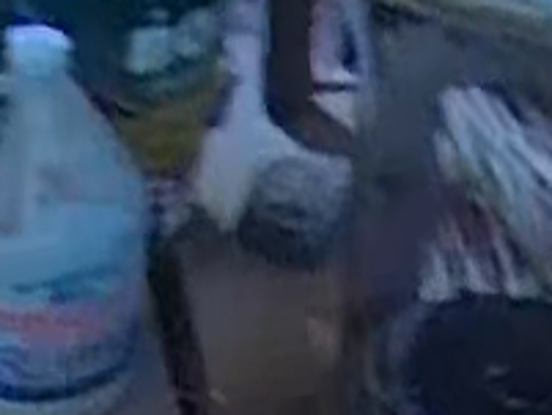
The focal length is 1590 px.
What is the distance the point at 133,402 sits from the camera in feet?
3.809

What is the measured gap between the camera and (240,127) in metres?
1.341

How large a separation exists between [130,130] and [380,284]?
11.73 inches

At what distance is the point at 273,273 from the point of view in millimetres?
1399

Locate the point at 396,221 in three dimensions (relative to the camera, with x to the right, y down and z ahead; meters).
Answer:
(0.102, 0.012, 1.347)

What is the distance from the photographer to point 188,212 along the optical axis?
130.4 cm

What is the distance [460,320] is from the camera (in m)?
1.070

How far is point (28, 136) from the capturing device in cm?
105.8

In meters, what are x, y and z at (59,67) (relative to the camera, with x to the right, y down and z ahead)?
(-0.149, -0.096, 1.086)

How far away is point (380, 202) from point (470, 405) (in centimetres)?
27.8

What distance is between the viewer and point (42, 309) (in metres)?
1.081

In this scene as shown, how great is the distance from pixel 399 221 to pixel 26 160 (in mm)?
410

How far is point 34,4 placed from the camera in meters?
1.154

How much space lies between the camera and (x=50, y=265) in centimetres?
106.7

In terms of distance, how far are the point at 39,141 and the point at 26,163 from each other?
0.89 inches

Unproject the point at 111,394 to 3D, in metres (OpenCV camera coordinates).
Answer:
(-0.120, 0.136, 1.150)

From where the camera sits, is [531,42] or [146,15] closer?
[531,42]

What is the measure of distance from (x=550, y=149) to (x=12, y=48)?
463mm

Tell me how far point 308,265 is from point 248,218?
81 mm
